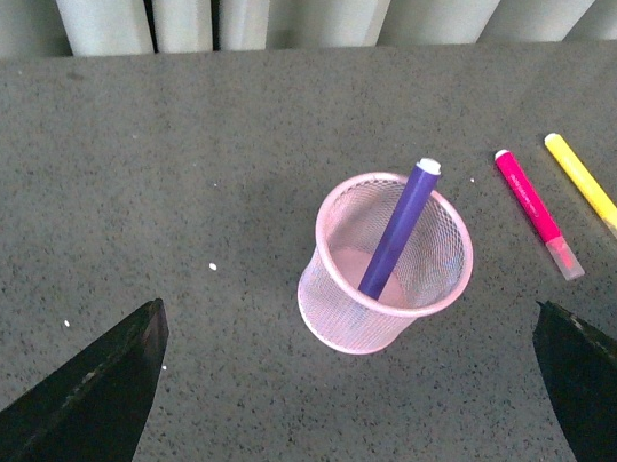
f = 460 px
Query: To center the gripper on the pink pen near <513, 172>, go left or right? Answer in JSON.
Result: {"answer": "right"}
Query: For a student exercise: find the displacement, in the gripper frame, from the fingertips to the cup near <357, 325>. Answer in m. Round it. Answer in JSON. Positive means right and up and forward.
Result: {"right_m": 0.02, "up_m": -0.11, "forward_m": 0.12}
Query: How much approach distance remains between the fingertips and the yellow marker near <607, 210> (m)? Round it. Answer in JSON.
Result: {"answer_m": 0.29}
